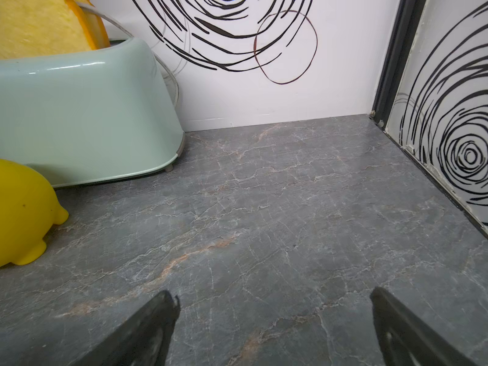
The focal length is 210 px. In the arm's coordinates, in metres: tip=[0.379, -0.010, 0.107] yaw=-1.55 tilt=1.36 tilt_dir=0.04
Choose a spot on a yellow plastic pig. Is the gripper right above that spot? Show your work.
Yellow plastic pig: pixel (37, 207)
Spot straight below the gripper: (280, 360)
Gap right in the picture ≈ -0.271 m
Gap up in the picture ≈ 0.120 m
Picture right, in the arm's axes = (cos(yaw), sin(yaw)) = (cos(-1.55), sin(-1.55)) = (0.021, -1.000)
Picture up, in the arm's axes = (-sin(yaw), cos(yaw)) = (1.000, 0.021)
Move = gap right × picture right + gap up × picture up = -0.271 × (0.021, -1.000) + 0.120 × (1.000, 0.021) = (0.114, 0.274) m
New position = tip + move = (0.379, -0.010) + (0.114, 0.274) = (0.493, 0.264) m
Distance to move = √(0.114² + 0.274²) = 0.297 m
Lined up (within 0.02 m)? 0.297 ≥ 0.02, so no
